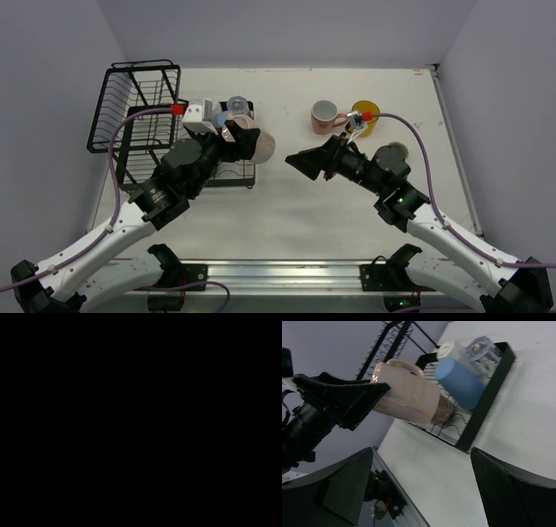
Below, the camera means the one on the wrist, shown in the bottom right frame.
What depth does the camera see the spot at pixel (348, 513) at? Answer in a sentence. The z-distance from the camera to the spot at pixel (348, 513) is 10.2 cm.
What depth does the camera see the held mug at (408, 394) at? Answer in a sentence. The z-distance from the camera to the held mug at (408, 394) is 27.7 cm.
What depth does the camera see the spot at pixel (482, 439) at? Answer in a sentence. The z-distance from the camera to the spot at pixel (482, 439) is 42.1 cm.
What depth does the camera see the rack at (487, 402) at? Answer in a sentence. The z-distance from the camera to the rack at (487, 402) is 39.9 cm.
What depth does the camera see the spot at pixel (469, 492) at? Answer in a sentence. The z-distance from the camera to the spot at pixel (469, 492) is 38.8 cm.
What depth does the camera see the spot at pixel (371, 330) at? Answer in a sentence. The z-distance from the camera to the spot at pixel (371, 330) is 66.4 cm.
